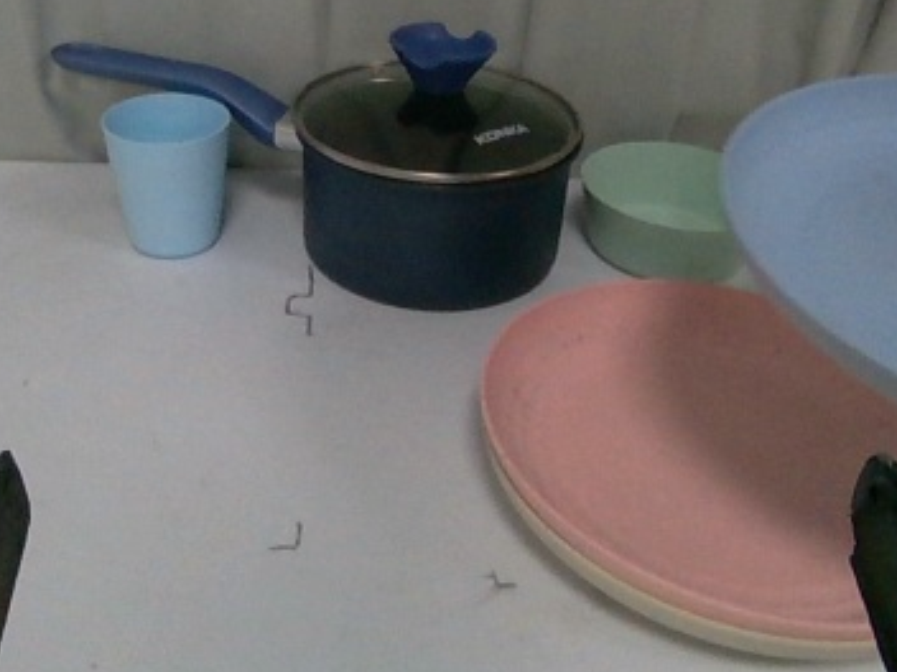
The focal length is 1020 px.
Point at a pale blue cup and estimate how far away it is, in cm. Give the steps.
Pixel: (164, 138)
Edges: (165, 92), (165, 255)
Size in the image = 255 - 92 = 163 px
True size ≈ 10.2 cm
Distance = focal length · true size / size in the image = 1020 · 10.2 / 163 = 63.8 cm
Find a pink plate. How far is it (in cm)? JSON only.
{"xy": [679, 444], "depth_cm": 47.2}
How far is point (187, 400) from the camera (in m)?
0.507
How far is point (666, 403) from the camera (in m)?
0.497
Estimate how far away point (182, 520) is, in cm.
43.7
